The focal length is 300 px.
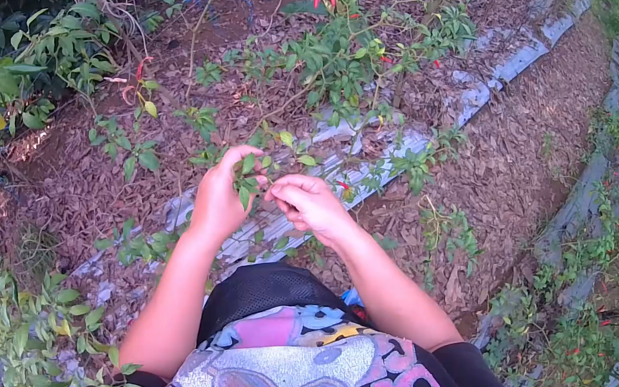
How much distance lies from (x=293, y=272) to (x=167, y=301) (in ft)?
0.64

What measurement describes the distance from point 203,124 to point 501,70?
7.166 feet

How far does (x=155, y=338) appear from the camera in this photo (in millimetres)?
297

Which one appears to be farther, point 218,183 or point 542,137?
point 542,137

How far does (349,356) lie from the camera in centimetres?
23.5

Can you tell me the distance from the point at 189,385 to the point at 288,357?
0.10 metres

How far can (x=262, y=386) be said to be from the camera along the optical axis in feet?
0.69

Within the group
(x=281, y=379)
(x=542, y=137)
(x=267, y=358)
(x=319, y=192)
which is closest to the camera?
(x=281, y=379)

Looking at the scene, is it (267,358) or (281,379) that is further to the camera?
(267,358)

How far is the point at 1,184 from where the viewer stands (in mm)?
1356

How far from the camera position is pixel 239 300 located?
0.40 meters

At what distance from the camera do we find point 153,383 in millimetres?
237

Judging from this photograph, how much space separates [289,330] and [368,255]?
136 millimetres

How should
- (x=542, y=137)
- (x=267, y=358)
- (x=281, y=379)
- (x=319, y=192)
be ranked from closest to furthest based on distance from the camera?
(x=281, y=379) → (x=267, y=358) → (x=319, y=192) → (x=542, y=137)

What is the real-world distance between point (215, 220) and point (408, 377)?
0.887ft

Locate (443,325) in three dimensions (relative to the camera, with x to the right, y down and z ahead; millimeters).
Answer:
(183, 166, 340)

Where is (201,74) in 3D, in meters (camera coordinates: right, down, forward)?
(-0.636, -0.750, 1.654)

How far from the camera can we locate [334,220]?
38.2 centimetres

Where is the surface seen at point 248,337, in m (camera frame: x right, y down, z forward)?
(-0.071, 0.175, 0.329)

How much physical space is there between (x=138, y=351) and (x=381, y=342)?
28.7cm

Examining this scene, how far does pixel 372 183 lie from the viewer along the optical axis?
1391 mm

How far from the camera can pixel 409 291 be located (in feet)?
1.18

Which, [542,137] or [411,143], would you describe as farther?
[542,137]
